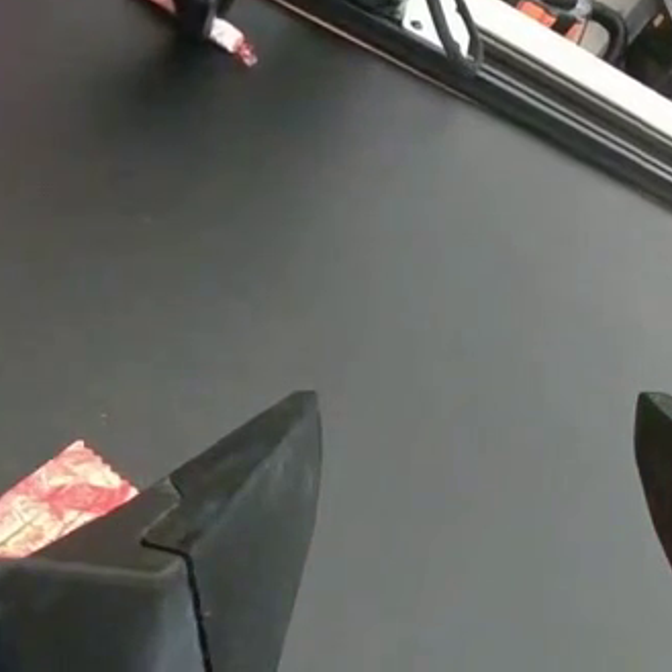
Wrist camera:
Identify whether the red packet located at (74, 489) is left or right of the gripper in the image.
left
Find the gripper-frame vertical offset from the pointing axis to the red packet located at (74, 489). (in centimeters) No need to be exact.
7 cm down
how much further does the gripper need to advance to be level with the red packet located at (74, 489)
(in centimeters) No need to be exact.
about 8 cm
